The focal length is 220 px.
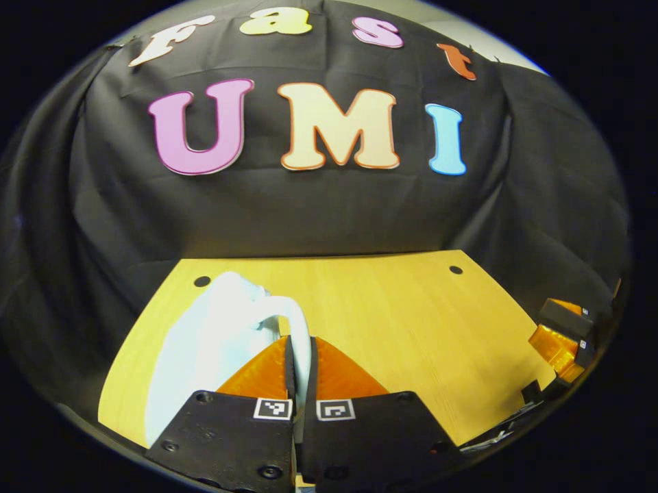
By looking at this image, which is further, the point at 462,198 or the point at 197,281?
the point at 462,198

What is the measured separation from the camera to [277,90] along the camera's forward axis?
0.410 m

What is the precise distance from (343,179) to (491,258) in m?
0.744

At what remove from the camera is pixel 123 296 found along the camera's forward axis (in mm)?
574

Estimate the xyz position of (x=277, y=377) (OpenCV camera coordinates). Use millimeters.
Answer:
(-22, 70, 84)

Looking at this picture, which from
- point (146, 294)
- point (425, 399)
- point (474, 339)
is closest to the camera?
point (425, 399)

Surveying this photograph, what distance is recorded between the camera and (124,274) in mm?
553

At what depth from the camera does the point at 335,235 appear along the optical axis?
27.04 inches

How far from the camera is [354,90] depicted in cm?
44.8

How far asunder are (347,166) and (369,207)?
0.511 feet

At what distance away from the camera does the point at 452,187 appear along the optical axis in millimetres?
649

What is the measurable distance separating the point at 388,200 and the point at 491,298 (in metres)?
0.489

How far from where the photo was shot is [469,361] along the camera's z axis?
1.147 ft

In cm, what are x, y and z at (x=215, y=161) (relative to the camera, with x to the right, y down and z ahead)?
(-29.2, -26.0, 48.3)

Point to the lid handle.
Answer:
[293,327]

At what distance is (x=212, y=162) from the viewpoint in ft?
1.586

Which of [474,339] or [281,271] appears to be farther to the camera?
[281,271]

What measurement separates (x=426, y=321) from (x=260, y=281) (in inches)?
18.09
